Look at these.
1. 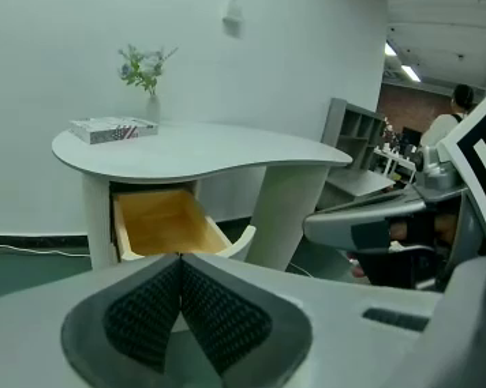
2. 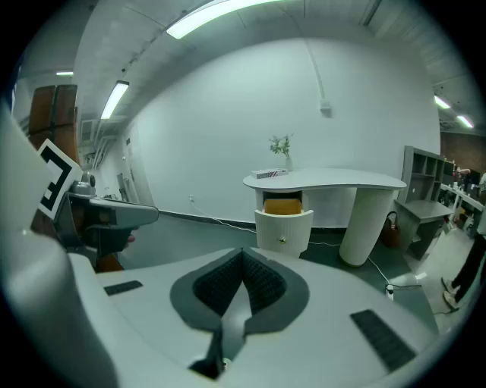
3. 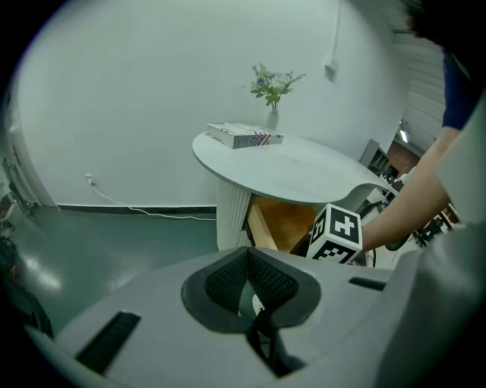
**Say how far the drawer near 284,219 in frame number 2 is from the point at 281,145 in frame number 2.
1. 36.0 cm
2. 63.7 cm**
2.

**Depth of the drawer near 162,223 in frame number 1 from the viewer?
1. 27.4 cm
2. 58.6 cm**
2.

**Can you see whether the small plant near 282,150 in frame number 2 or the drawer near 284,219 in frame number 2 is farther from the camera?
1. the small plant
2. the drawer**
1.

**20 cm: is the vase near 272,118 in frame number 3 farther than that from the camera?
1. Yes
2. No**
1.

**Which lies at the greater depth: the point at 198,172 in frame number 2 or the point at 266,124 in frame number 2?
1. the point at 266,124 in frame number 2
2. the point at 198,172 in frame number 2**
2.

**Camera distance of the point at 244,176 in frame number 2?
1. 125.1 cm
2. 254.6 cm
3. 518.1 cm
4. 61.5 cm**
1.

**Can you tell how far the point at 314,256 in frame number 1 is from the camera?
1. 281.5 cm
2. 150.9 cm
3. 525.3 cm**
2.

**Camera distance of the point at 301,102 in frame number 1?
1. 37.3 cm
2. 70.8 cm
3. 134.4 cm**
3.

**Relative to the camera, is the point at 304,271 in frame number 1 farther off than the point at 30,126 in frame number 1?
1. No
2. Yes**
2.

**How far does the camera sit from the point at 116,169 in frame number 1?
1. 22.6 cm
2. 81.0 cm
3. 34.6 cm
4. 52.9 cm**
3.

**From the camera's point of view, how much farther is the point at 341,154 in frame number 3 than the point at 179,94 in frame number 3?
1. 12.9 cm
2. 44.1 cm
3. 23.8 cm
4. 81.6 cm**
3.

